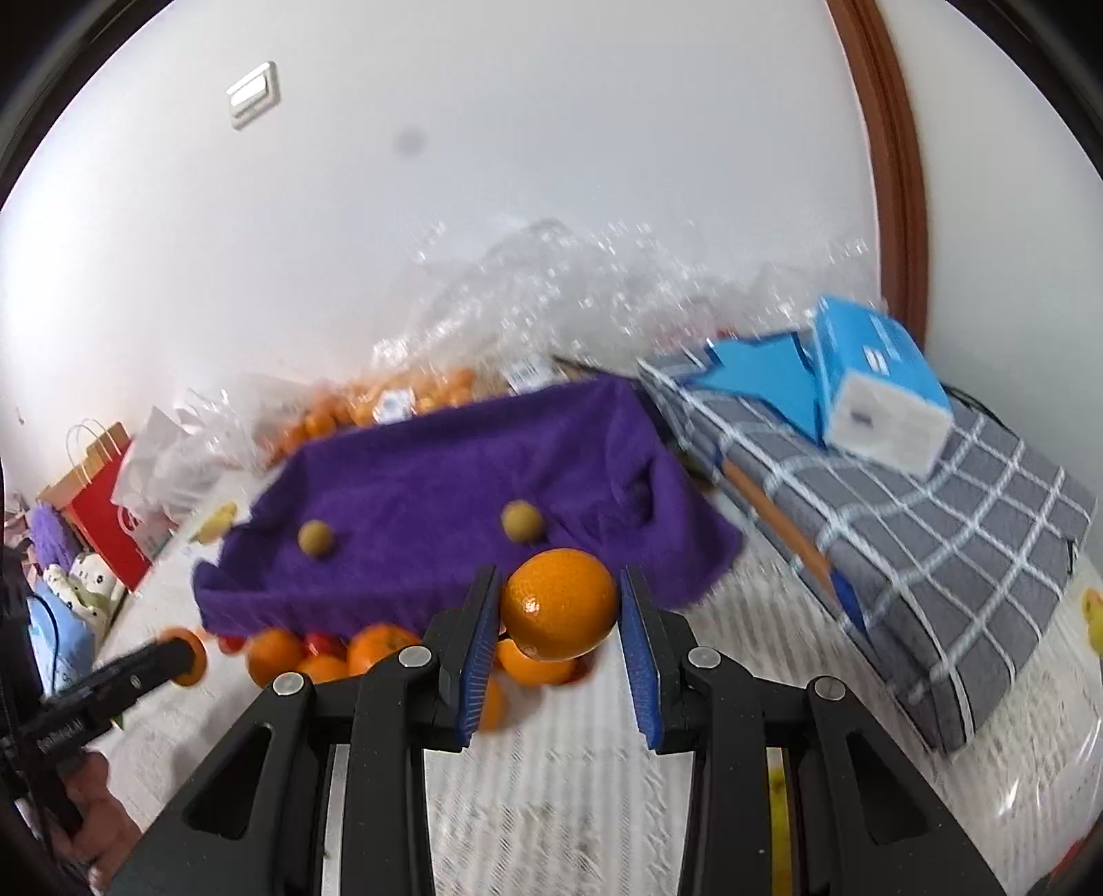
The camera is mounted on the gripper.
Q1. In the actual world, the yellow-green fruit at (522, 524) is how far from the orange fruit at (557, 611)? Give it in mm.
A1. 142 millimetres

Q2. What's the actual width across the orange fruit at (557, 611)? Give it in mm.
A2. 32 millimetres

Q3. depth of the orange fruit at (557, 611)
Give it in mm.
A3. 104 millimetres

